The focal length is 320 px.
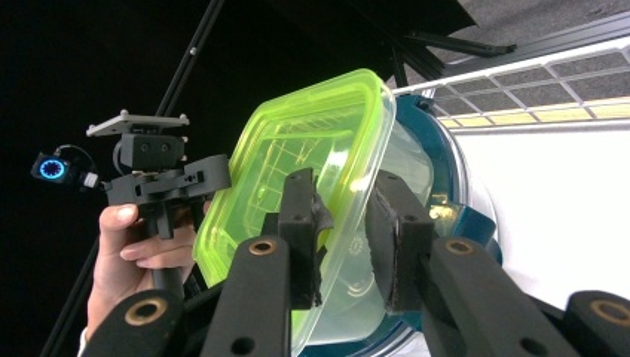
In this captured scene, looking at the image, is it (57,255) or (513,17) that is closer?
(57,255)

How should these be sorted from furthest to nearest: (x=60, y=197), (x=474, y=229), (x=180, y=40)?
(x=180, y=40) → (x=60, y=197) → (x=474, y=229)

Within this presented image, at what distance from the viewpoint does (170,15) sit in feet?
3.470

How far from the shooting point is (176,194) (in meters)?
0.231

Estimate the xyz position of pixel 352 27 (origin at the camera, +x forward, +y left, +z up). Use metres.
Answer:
(1.427, -0.170, 0.667)

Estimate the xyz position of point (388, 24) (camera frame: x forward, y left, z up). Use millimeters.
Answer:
(1453, -335, 693)

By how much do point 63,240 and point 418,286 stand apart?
1.198 m

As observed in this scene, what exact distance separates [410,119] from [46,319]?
4.131 ft

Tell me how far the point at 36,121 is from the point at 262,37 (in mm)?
768

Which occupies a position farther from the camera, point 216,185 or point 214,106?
point 214,106

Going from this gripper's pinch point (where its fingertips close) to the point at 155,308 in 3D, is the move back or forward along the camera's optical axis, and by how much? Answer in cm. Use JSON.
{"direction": "back", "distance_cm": 5.7}

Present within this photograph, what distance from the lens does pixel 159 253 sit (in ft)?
0.858

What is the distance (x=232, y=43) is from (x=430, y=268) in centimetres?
125.8

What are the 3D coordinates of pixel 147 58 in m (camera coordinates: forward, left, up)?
(1.041, 0.540, 0.387)

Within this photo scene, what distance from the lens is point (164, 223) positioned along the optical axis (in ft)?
0.790

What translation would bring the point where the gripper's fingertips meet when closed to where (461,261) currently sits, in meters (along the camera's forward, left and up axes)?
(-0.049, -0.020, -0.010)

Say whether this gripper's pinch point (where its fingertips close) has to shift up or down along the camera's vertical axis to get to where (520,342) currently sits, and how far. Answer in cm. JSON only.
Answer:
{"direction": "down", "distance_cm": 1.7}

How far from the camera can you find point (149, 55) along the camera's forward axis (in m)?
1.044

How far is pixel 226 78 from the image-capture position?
1172 millimetres

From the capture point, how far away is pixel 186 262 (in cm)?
27.7

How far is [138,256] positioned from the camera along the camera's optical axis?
0.834ft

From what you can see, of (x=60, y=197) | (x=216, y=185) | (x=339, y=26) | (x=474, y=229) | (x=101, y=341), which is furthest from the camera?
(x=339, y=26)

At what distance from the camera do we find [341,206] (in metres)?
0.100

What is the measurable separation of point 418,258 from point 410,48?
162.5cm

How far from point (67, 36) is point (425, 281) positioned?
1.210 metres

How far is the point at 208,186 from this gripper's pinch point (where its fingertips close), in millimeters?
132

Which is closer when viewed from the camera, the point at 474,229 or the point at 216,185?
the point at 474,229
